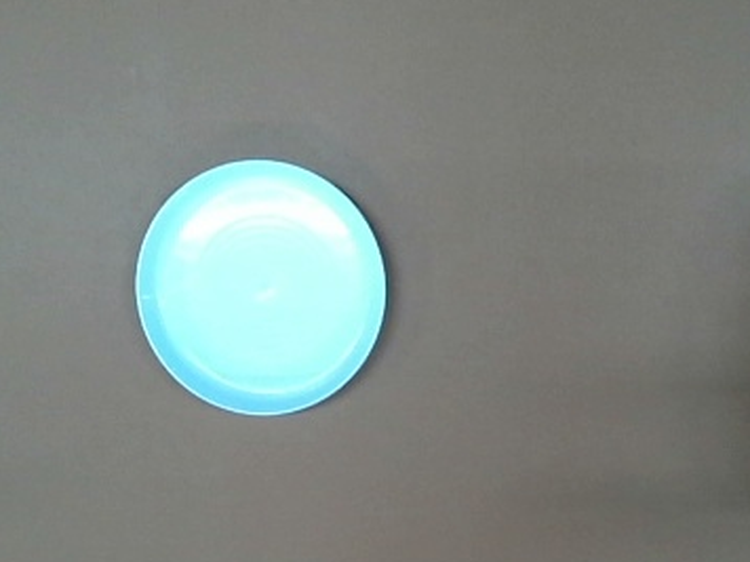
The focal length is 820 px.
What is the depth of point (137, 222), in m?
0.61
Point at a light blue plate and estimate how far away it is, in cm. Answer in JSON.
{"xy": [260, 272], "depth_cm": 60.4}
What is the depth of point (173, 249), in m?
0.60
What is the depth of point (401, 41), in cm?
57.9
